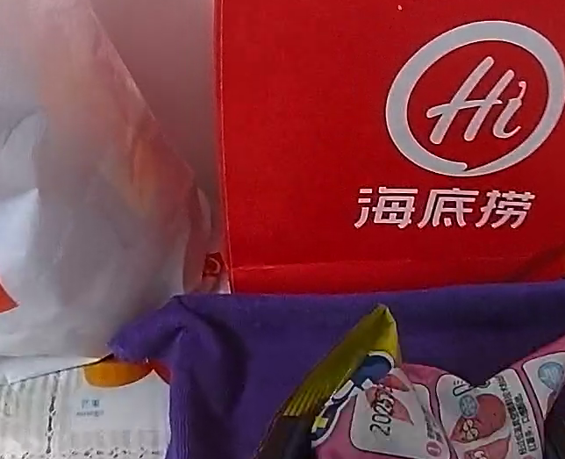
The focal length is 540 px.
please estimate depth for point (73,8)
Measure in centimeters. It's 21.0 cm away.
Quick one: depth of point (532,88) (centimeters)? Close to 21.7 cm.
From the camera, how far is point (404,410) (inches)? Approximately 4.0 in.
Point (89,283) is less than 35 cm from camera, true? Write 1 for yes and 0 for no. 1
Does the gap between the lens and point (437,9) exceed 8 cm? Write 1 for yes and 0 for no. 1
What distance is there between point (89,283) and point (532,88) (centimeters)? Close to 22.3 cm.
